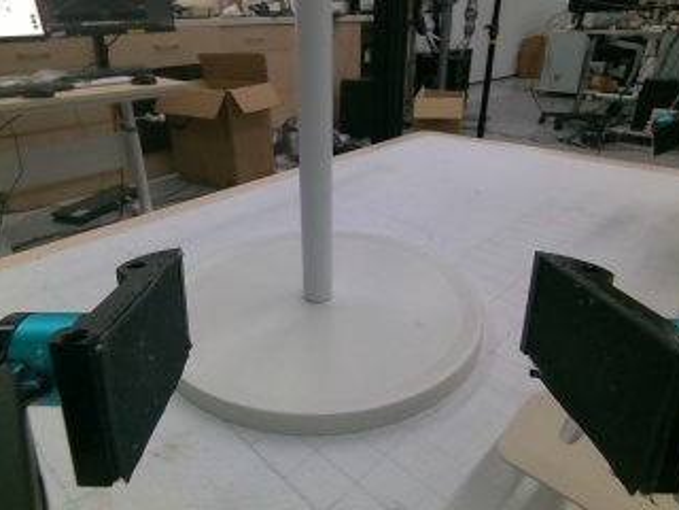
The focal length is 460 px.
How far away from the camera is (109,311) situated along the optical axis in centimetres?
7.1

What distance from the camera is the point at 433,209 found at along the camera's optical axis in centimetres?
47.0

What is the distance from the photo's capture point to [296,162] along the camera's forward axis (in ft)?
8.77

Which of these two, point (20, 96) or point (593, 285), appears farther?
point (20, 96)

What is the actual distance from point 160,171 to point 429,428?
267.4 cm

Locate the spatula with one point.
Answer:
(550,447)

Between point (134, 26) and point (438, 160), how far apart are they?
158.1cm

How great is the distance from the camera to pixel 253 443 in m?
0.21

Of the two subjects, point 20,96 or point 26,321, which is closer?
point 26,321

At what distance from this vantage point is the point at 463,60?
369.8cm

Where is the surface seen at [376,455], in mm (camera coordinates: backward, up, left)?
(-207, -90, -16)

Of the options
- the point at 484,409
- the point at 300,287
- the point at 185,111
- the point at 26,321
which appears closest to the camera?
the point at 26,321

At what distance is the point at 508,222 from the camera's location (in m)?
0.44

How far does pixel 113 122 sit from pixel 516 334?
7.686ft

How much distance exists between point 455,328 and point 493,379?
0.120ft

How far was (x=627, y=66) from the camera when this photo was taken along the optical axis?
12.505 feet

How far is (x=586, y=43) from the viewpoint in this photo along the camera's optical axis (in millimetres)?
3886

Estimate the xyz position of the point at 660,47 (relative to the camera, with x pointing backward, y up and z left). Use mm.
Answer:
(-3294, 1423, -2205)
